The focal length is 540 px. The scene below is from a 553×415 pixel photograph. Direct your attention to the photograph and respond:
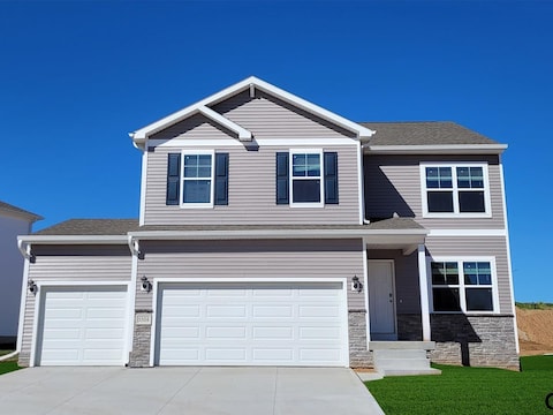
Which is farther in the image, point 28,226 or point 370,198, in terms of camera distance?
point 28,226

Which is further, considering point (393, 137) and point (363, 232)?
point (393, 137)

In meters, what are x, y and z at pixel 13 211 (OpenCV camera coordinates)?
(-10.65, 0.16, 21.86)

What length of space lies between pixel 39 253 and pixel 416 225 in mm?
9759

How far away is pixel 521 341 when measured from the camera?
35720mm

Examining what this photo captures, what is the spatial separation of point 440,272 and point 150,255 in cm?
782

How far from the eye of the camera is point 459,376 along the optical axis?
11.1m

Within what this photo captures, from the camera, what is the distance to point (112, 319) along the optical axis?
1377cm

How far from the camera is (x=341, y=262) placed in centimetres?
1306

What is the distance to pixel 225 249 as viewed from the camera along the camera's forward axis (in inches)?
525

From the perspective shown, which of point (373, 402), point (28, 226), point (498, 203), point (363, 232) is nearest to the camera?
point (373, 402)

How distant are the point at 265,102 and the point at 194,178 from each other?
2868 mm

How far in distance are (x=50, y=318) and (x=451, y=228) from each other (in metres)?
11.0

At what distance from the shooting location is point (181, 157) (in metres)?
14.4

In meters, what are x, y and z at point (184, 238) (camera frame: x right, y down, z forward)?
(-2.25, 0.75, 13.27)

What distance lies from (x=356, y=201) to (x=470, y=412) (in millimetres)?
7186

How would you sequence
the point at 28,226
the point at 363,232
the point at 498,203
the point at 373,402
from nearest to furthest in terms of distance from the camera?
the point at 373,402, the point at 363,232, the point at 498,203, the point at 28,226

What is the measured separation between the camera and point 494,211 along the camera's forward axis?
15.1 m

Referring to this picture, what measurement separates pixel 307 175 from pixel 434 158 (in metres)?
4.06

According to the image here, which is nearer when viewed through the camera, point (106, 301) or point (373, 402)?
point (373, 402)

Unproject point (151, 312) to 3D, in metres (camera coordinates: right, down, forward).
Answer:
(-3.01, 2.54, 13.02)

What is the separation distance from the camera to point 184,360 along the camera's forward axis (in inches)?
507

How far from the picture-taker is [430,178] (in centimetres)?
1559
